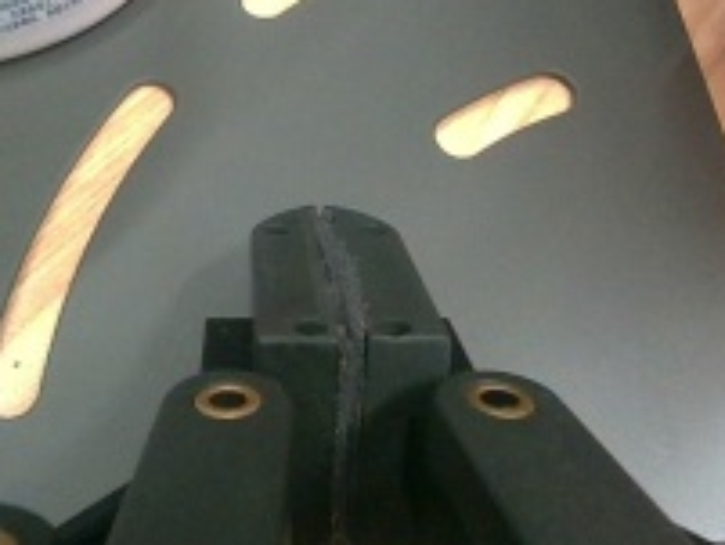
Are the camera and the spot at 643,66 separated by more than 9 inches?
No.
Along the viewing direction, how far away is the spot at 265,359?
Roughly 2.9 inches.
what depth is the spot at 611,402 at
Roughly 4.5 inches.
